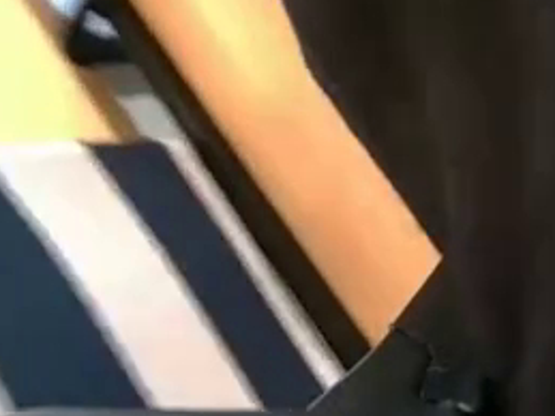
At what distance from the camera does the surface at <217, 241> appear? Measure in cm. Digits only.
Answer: 52.2
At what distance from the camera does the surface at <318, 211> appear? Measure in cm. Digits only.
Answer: 51.8
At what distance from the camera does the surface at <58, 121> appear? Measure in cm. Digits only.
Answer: 69.9
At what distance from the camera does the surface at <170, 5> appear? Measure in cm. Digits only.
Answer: 57.4
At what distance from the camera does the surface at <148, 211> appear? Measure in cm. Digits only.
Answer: 51.6
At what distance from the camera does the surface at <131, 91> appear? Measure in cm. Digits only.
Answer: 61.7
